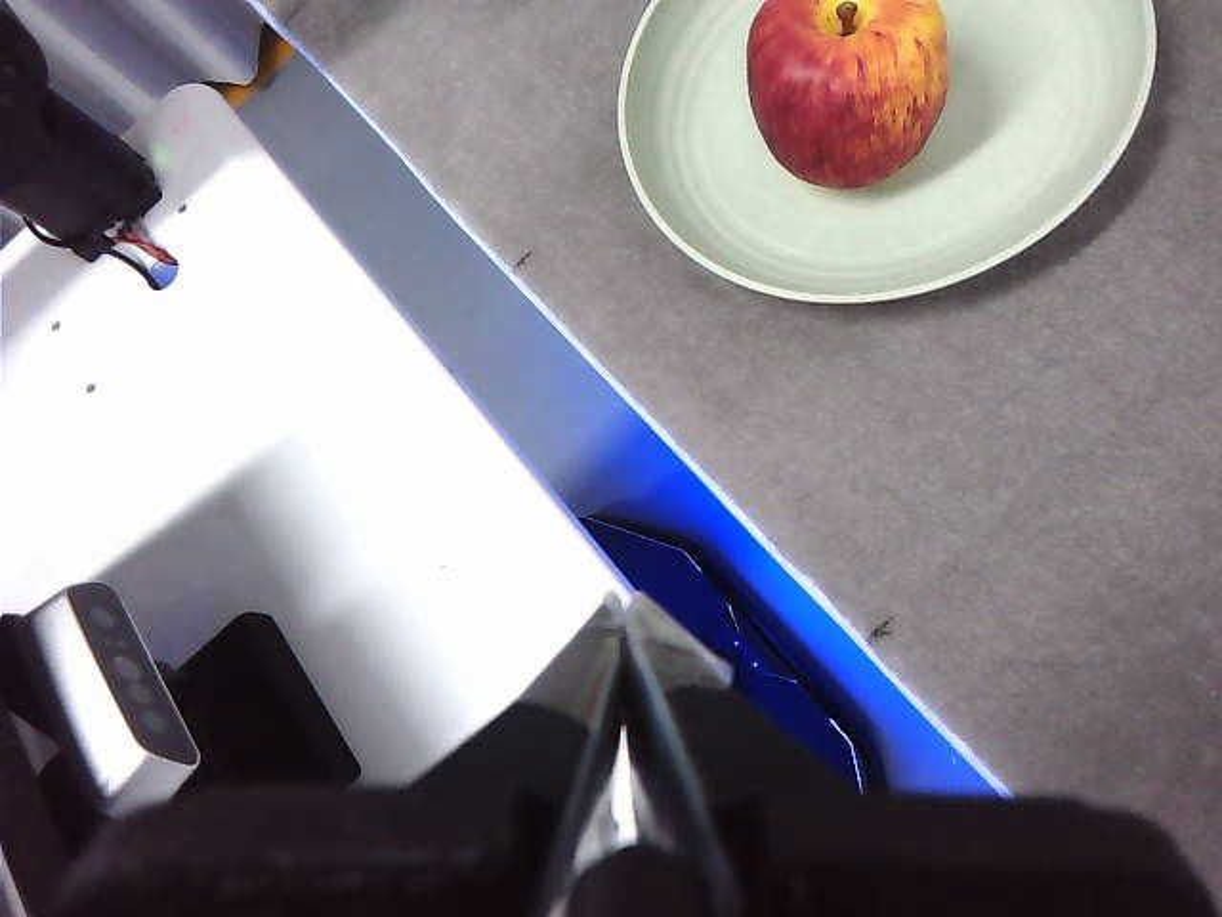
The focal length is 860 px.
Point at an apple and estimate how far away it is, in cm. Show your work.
Pixel: (846, 77)
Opposite edges: (749, 93), (946, 93)
Apparent size = 946 - 749 = 197 px
True size: about 6.8 cm
Distance from the camera = focal length * true size / apparent size = 860 * 6.8 / 197 = 29.7 cm
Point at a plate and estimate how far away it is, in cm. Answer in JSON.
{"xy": [1051, 75], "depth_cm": 33.2}
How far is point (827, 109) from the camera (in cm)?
29.7
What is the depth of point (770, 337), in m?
0.344
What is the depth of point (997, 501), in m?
0.302
